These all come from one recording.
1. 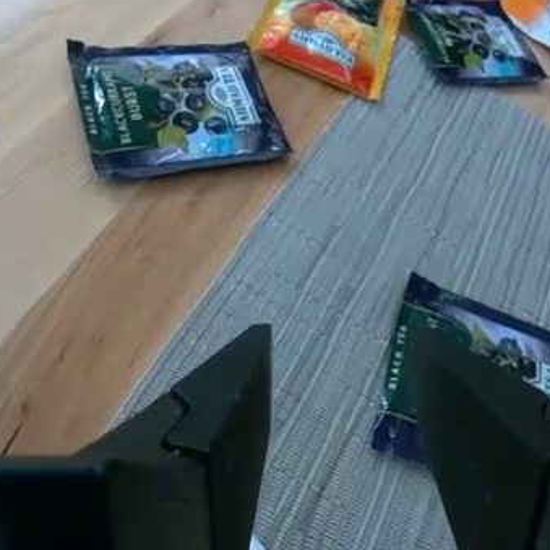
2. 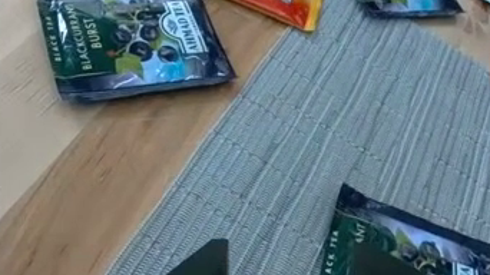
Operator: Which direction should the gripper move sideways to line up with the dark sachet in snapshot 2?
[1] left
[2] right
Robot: [1]
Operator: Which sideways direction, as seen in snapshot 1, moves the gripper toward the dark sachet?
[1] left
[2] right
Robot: [1]
